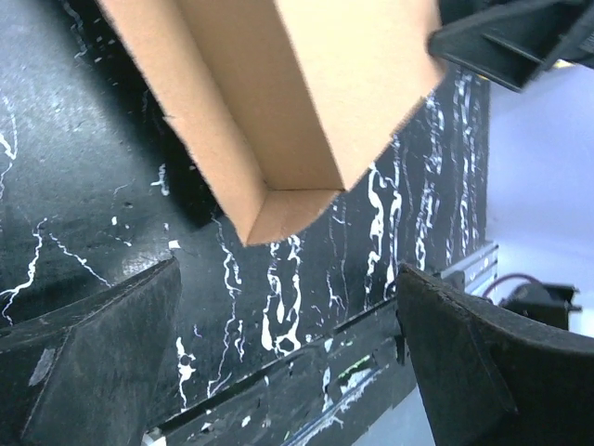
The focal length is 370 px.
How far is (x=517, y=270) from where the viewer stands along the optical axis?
2.177 ft

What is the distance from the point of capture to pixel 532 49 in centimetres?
26.1

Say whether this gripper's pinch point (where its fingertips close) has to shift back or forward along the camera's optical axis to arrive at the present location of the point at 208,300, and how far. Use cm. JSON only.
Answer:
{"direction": "forward", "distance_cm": 6.5}

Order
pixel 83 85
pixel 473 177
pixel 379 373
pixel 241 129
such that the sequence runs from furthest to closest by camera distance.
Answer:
pixel 473 177 → pixel 379 373 → pixel 241 129 → pixel 83 85

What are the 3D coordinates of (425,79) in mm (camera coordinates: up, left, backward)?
(108, -100, -268)

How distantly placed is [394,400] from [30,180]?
409 mm

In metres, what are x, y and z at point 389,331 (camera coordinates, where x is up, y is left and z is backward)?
(-0.114, -0.107, -0.393)

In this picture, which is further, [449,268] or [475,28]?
[449,268]

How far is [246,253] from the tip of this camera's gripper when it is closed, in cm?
8.8

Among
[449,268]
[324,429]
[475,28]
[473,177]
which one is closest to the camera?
[475,28]

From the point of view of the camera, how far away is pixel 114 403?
0.313 ft

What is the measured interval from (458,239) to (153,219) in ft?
1.529

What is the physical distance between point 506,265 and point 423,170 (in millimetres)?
378

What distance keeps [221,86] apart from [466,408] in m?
0.184

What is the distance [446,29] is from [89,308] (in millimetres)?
284

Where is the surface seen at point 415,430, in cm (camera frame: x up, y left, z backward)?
(-26.4, -16.1, -46.4)

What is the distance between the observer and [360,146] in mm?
209

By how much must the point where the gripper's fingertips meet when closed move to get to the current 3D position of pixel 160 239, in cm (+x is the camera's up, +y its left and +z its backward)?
(1.2, 6.6, -4.0)

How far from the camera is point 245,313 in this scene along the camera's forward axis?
0.237 m

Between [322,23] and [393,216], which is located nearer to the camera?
[322,23]

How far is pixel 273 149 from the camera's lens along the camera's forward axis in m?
0.211

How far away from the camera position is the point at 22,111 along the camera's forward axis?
143 millimetres

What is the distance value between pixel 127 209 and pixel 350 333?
235mm

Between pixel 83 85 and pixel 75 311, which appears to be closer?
pixel 75 311

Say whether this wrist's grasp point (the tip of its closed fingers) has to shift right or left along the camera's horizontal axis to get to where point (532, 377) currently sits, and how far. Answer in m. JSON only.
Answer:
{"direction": "right", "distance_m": 0.045}

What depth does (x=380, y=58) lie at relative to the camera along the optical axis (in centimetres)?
22.0

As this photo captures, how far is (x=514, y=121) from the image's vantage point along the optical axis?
611 mm
